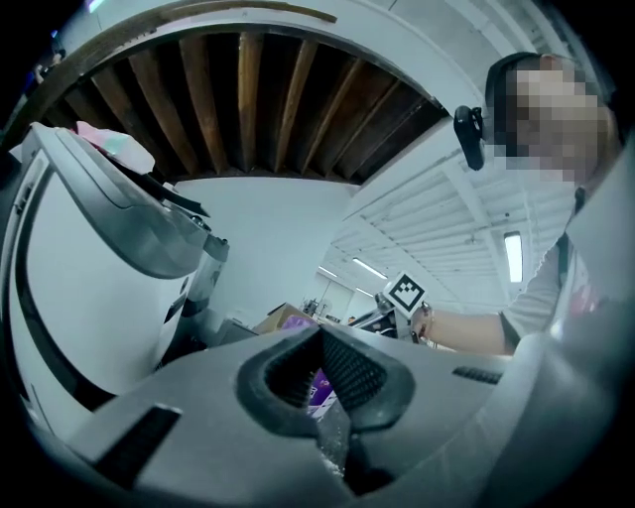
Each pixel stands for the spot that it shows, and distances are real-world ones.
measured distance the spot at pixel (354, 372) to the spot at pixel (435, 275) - 4.231 meters
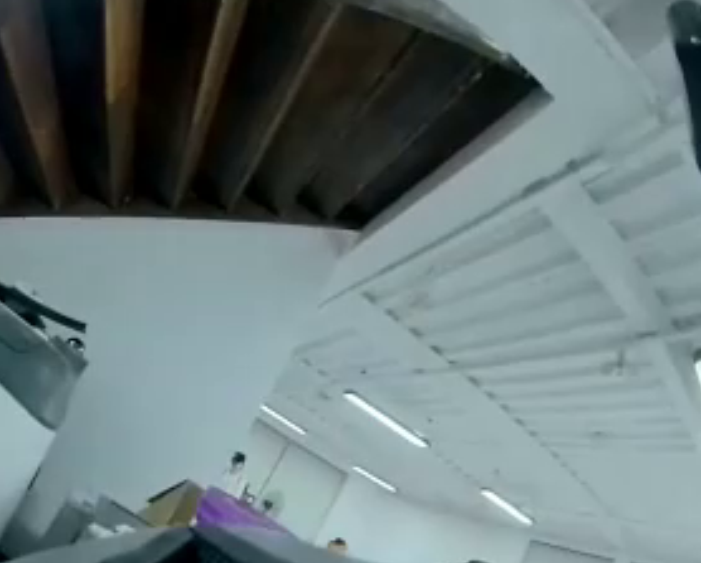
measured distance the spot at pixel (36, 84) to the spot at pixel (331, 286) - 2.044 meters
